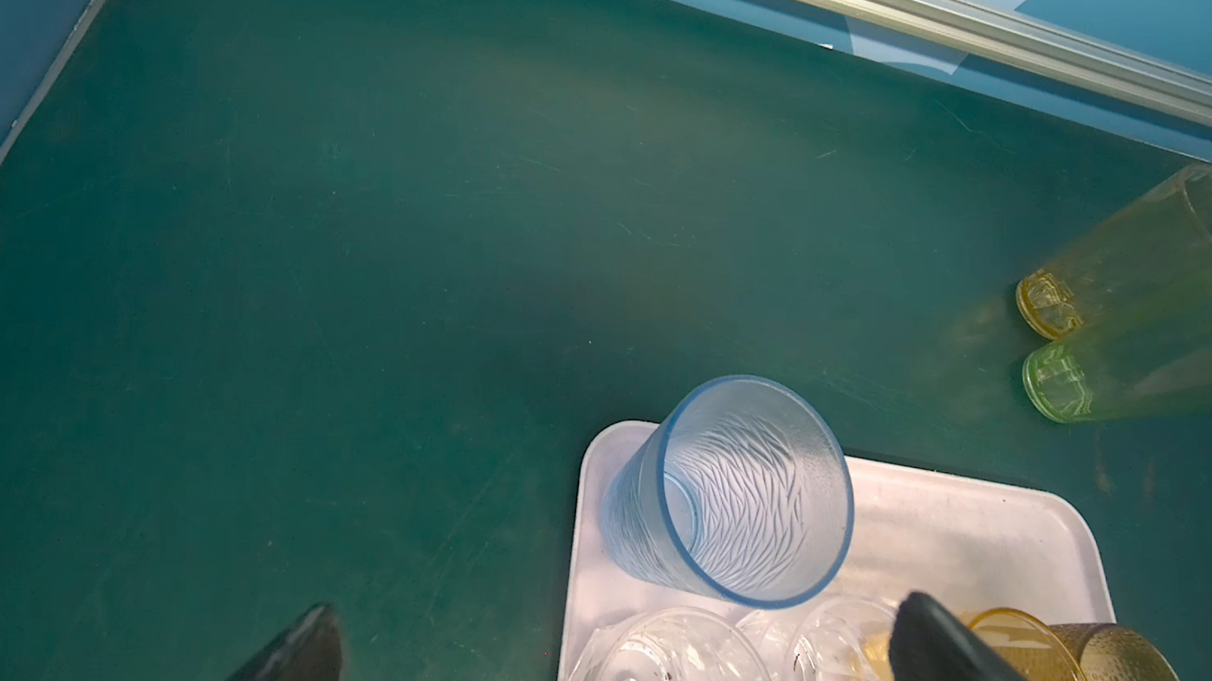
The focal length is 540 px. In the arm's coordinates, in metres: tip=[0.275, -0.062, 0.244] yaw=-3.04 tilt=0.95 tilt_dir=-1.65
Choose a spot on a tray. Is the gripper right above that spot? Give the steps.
Tray: pixel (985, 542)
Spot straight below the gripper: (504, 610)
Error right in the picture ≈ 0.329 m
Error up in the picture ≈ 0.036 m
Picture right, in the arm's axes = (cos(yaw), sin(yaw)) = (cos(-3.04), sin(-3.04)) = (-0.995, -0.101)
Picture up, in the arm's axes = (-sin(yaw), cos(yaw)) = (0.101, -0.995)
Move = error right · picture right + error up · picture up = 0.329 · (-0.995, -0.101) + 0.036 · (0.101, -0.995) = (-0.324, -0.069) m
Goal = tip + move = (0.275, -0.062) + (-0.324, -0.069) = (-0.049, -0.131) m
Length of the move = √((-0.324)² + (-0.069)²) = 0.331 m
Lined up (within 0.02 m)? 0.331 ≥ 0.02, so no
